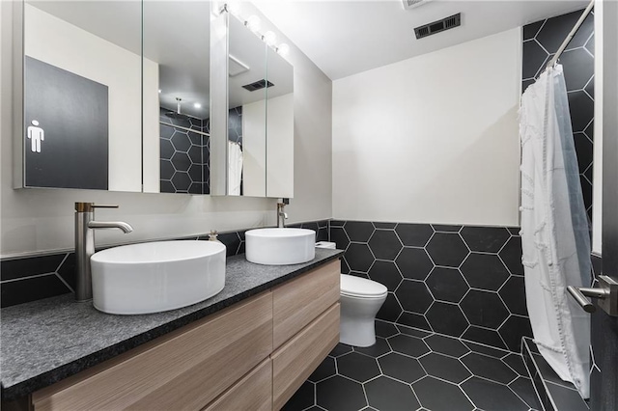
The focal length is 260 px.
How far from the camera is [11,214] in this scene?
2.63 ft

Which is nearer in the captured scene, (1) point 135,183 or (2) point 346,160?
(1) point 135,183

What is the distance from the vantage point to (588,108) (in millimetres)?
1228

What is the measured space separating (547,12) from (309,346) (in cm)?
264

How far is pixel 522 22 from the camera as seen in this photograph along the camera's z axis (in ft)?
6.19

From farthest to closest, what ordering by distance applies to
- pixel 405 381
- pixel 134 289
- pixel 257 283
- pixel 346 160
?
pixel 346 160 → pixel 405 381 → pixel 257 283 → pixel 134 289

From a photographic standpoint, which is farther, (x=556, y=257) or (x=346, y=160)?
(x=346, y=160)

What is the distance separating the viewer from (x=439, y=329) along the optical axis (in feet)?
7.25

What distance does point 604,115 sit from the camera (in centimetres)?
62

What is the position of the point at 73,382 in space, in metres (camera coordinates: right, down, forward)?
(-0.48, 0.36, 0.54)

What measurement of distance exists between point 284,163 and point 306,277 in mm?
969

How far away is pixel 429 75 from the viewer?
88.7 inches

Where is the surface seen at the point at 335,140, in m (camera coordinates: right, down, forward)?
(0.27, -0.67, 2.71)

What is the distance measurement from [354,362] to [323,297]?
0.74m

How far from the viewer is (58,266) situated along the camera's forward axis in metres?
0.89

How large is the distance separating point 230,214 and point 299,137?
975mm

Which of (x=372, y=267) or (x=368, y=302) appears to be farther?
(x=372, y=267)

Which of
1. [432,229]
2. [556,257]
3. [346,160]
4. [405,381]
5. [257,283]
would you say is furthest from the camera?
[346,160]

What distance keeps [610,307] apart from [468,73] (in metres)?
2.12

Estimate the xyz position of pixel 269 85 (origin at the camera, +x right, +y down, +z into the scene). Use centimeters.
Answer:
(-27, -84, 185)

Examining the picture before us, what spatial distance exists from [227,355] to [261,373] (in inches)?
9.1

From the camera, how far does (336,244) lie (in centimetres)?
268

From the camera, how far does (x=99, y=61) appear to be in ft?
3.26
